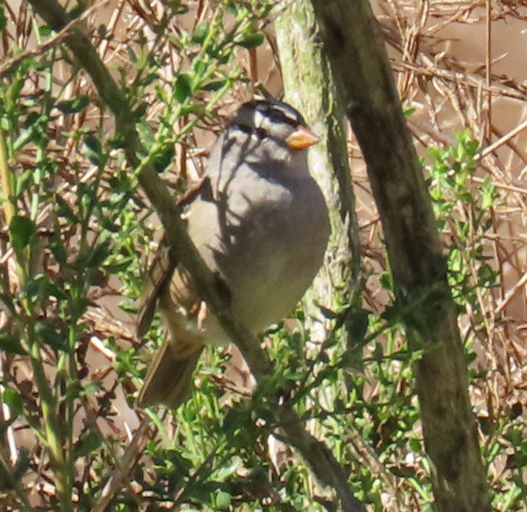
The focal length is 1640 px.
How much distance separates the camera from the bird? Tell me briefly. Its depth is about 69.1 centimeters.
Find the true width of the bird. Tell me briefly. That'd be about 6.2 centimeters.
